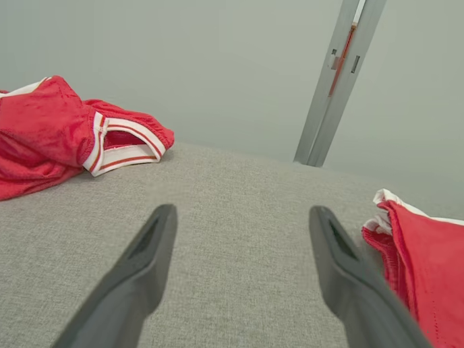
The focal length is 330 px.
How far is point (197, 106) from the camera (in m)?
0.738
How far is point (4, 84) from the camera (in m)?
0.722
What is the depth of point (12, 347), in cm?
18.7
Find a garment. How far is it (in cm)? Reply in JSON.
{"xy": [30, 135], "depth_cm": 28.9}
